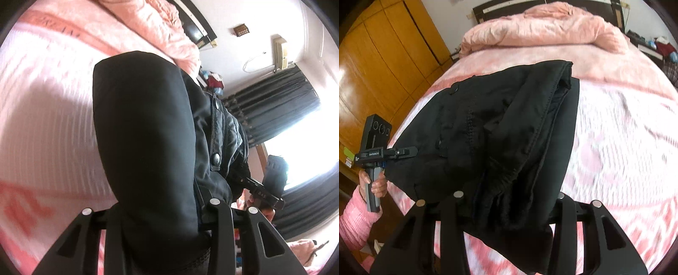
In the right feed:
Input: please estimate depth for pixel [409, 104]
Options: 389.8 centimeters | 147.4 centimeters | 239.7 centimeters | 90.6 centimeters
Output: 147.4 centimeters
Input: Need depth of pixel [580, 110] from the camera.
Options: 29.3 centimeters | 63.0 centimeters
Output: 29.3 centimeters
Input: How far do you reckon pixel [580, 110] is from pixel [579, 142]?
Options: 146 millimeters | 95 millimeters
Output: 95 millimeters
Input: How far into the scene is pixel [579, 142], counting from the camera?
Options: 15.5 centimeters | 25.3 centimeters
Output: 25.3 centimeters
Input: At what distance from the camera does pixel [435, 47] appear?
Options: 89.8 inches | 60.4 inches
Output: 60.4 inches
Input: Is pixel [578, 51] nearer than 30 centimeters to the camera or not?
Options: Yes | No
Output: No
